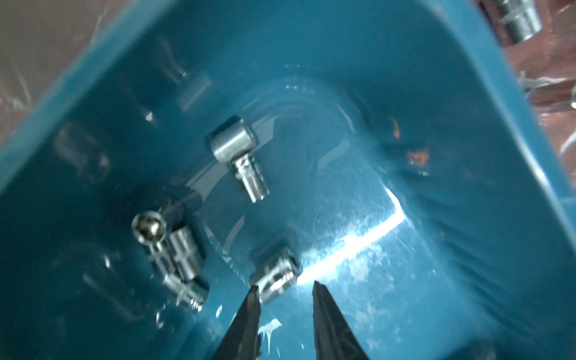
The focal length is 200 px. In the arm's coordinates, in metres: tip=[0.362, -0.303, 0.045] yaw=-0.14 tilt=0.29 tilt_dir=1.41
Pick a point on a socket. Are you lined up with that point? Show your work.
Socket: at (276, 276)
Going straight down, the gripper lands at: (287, 274)
Gap right in the image: about -0.007 m
Gap up in the image: about -0.002 m
Image right, in the arm's axes = (cos(yaw), sin(yaw)) = (cos(-0.14), sin(-0.14)) = (0.990, -0.140)
Image up, in the arm's axes = (-sin(yaw), cos(yaw)) = (0.140, 0.990)
Move = gap right * image right + gap up * image up = -0.007 * (0.990, -0.140) + (-0.002) * (0.140, 0.990) = (-0.007, -0.001) m
Goal = tip + move = (0.362, -0.303) + (-0.007, -0.001) = (0.355, -0.304) m
Distance to move = sqrt((-0.007)^2 + (-0.001)^2) = 0.007 m
Lined up (within 0.02 m)? 0.007 < 0.02, so yes
